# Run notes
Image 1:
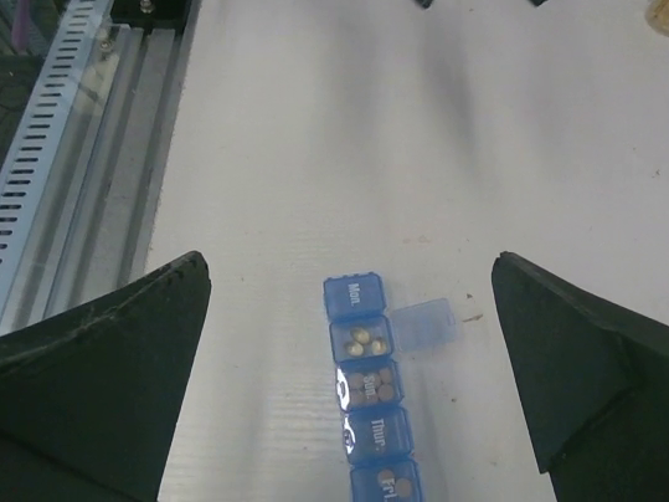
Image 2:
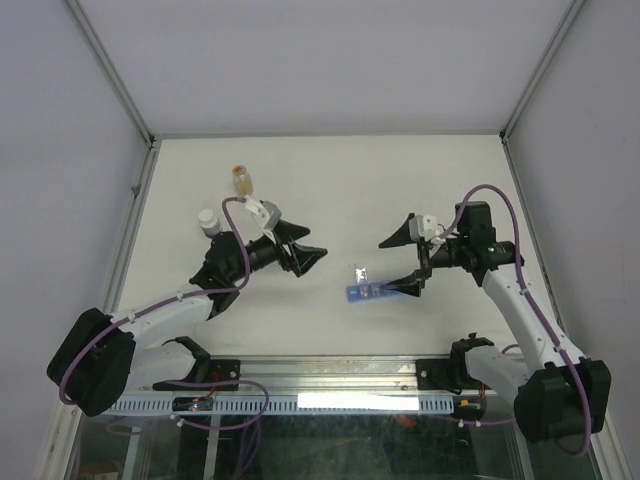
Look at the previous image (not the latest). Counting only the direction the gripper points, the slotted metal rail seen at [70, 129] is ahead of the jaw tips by nine inches.
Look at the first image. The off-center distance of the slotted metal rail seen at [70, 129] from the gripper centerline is nine inches left.
